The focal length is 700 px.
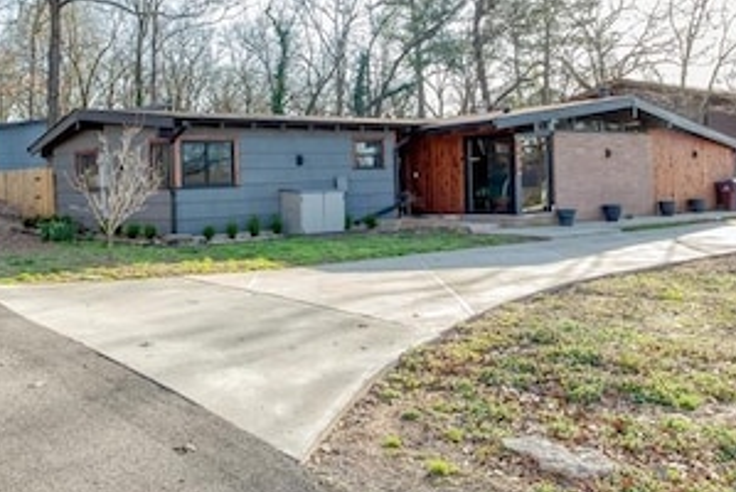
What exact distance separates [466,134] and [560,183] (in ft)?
8.19

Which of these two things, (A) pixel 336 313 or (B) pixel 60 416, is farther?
(A) pixel 336 313

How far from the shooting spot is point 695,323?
6.69 metres

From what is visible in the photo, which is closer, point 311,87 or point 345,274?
point 345,274

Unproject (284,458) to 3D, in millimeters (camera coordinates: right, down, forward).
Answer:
(-428, 1029, 3571)

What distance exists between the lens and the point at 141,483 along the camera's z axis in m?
3.24

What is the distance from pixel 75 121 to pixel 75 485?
12990 millimetres

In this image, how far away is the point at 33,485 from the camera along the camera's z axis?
3166mm

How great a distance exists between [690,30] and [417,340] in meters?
26.5

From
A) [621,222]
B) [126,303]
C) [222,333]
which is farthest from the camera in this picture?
[621,222]

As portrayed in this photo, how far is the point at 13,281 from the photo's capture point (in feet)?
27.8

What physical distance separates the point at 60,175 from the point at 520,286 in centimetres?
1222

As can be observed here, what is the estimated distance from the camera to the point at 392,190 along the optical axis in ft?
58.0

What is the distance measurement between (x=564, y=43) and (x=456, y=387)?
25.8m

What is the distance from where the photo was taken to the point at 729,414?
4386 millimetres

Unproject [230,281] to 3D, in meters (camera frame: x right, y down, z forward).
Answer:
(-1.76, 0.43, 8.85)

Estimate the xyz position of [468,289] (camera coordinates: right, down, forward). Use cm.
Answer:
(111, 45, 836)

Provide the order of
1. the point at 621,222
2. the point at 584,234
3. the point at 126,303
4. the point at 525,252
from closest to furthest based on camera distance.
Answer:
1. the point at 126,303
2. the point at 525,252
3. the point at 584,234
4. the point at 621,222

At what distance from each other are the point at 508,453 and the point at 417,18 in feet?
83.6

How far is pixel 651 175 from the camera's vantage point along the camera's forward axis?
63.5 feet

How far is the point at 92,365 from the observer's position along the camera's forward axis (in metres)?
5.03

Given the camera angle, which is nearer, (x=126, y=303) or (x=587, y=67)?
(x=126, y=303)

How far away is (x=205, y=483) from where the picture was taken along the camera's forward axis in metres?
3.27
